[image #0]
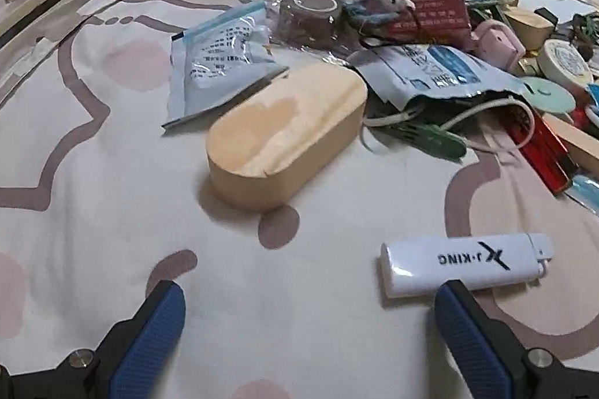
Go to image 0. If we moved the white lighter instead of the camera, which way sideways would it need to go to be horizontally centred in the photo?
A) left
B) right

A)

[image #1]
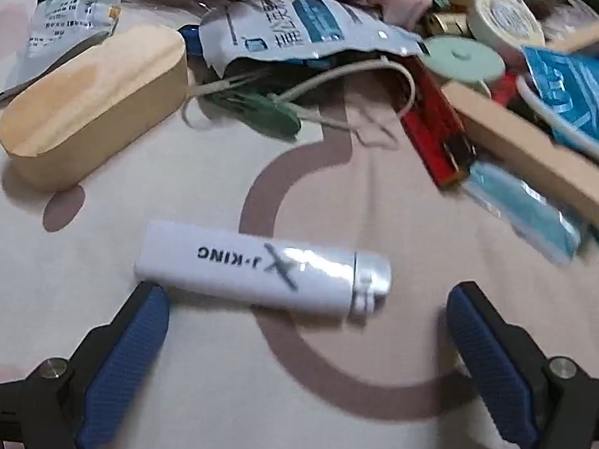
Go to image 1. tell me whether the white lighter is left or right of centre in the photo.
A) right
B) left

B)

